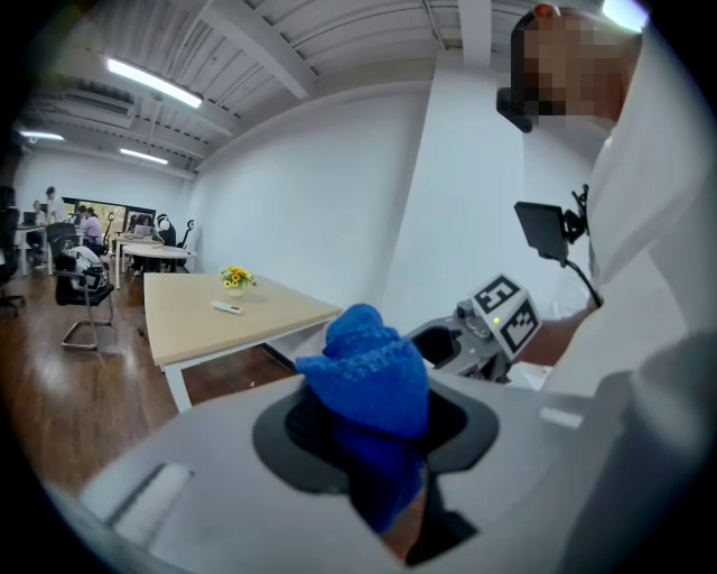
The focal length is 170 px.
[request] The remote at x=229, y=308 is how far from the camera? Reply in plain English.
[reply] Estimated at 627 mm.
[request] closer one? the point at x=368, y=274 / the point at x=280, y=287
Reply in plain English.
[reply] The closer one is the point at x=368, y=274.
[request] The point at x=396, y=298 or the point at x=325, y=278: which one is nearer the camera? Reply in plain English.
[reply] The point at x=396, y=298 is in front.
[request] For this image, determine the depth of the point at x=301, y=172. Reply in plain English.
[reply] Close to 1279 mm.
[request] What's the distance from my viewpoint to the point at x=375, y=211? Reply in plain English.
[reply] The depth is 1034 mm.
